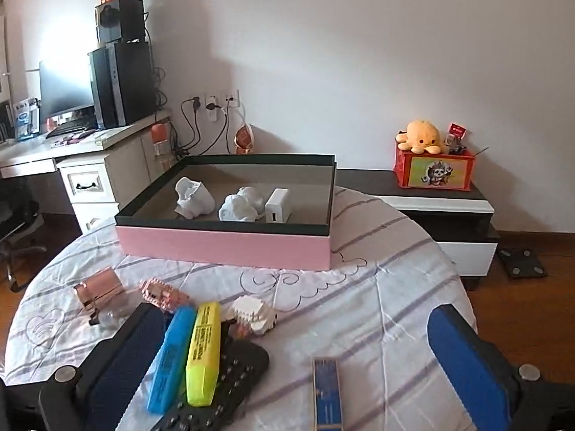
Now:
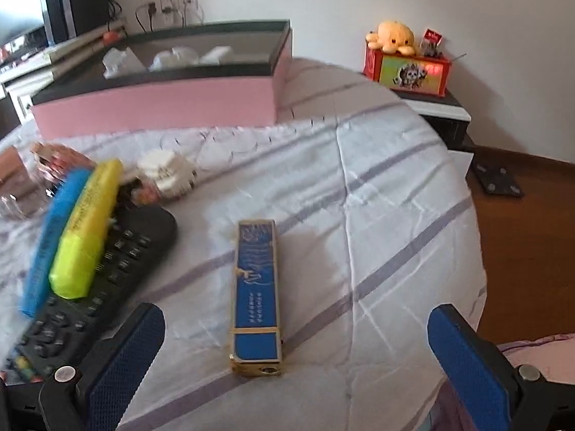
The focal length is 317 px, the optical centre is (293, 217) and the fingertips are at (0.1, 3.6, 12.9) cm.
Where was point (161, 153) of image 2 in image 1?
[250, 300]
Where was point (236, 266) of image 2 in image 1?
[314, 387]
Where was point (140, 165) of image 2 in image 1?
[236, 309]
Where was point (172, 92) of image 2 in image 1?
[246, 239]
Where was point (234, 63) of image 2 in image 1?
[297, 220]
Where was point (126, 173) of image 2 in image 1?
[223, 313]
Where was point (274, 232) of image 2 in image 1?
[338, 366]
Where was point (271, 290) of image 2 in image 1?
[337, 403]
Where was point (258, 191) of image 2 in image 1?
[322, 331]
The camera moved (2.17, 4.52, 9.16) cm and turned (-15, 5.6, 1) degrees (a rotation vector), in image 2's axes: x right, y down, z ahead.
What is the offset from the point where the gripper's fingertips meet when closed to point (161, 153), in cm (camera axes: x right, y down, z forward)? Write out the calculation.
Match in image 1: (250, 300)
Lens distortion: too large to triangulate
Depth ≈ 19.4 cm
Right of the camera ≈ -8.8 cm
Down from the camera ≈ -4.3 cm
From the fingertips = (right, down, depth) - fingertips = (-8.8, -4.3, 19.4) - (0.1, 3.6, 12.9) = (-8.9, -7.9, 6.5) cm
Between the fingers? no
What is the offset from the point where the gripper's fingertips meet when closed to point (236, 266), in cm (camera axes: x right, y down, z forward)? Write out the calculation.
Match in image 1: (314, 387)
Lens distortion: too large to triangulate
Depth ≈ 14.2 cm
Right of the camera = (x - centre x) · depth / focal length = (236 - 293) · 14.2 / 317 = -2.6 cm
Down from the camera = (y - centre y) · depth / focal length = (266 - 217) · 14.2 / 317 = 2.2 cm
From the fingertips = (right, down, depth) - fingertips = (-2.6, 2.2, 14.2) - (0.1, 3.6, 12.9) = (-2.7, -1.4, 1.3) cm
Between the fingers? no
